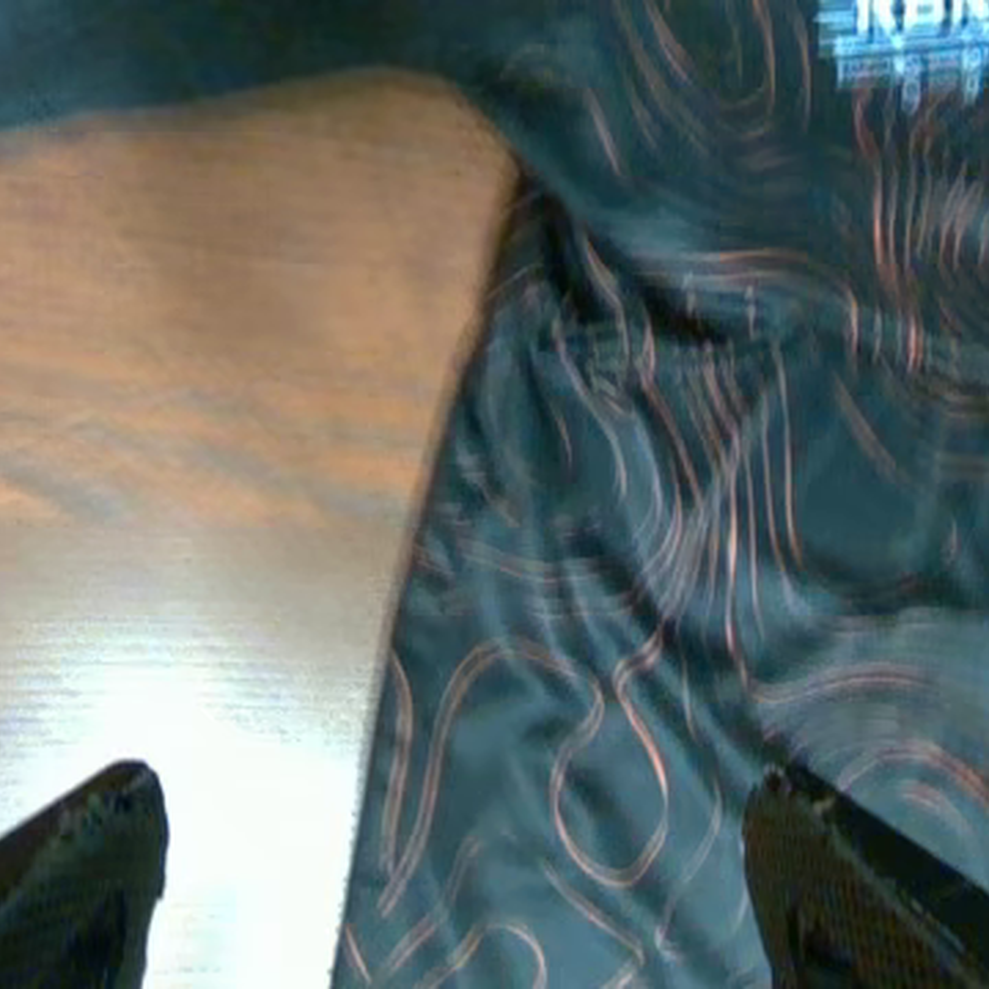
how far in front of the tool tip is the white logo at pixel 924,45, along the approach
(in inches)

Estimated 9.7 in.

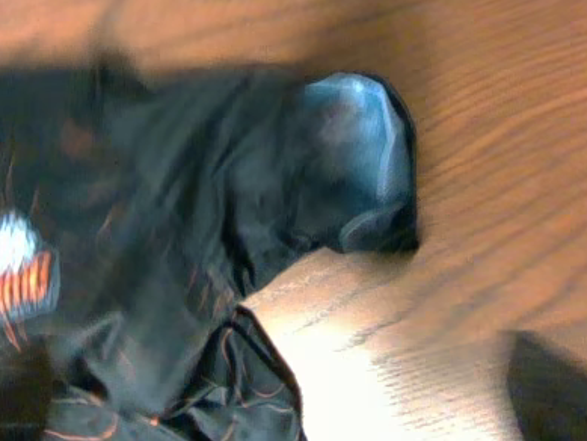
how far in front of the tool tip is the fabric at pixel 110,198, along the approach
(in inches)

Estimated 9.2 in.

